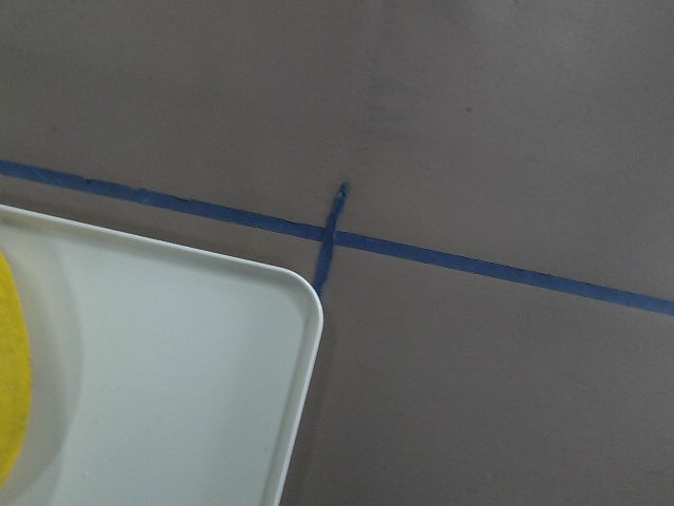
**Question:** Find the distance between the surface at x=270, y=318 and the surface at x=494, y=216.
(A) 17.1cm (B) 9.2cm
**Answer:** (A)

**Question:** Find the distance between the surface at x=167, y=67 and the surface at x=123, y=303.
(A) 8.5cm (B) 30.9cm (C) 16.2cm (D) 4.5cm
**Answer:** (C)

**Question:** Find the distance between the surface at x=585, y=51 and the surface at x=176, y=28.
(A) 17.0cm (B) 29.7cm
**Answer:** (B)

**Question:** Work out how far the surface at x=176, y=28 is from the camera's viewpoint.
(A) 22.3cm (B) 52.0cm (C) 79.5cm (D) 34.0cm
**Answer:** (D)

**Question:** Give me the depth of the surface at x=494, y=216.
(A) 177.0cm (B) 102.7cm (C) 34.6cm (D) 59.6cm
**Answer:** (C)

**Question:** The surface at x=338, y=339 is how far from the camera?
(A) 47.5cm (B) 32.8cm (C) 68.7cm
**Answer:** (B)

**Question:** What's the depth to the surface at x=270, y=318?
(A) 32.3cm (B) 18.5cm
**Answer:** (A)

